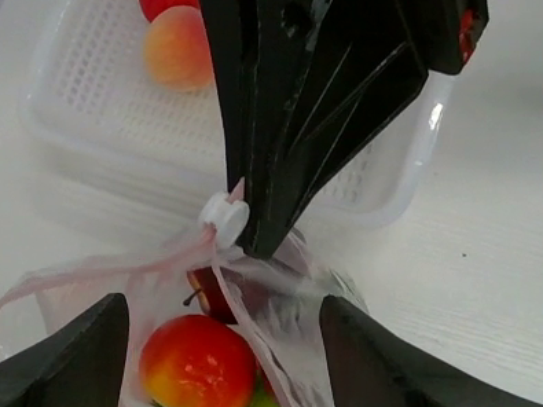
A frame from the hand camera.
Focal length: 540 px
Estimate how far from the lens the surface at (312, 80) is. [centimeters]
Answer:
15.4 centimeters.
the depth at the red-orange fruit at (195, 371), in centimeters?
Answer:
32.9 centimeters.
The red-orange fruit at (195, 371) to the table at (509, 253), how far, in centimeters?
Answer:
29.1 centimeters.
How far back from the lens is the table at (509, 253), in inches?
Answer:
18.4 inches.
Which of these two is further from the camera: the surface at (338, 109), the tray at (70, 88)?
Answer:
The tray at (70, 88).
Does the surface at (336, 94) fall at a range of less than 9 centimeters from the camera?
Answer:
Nope.
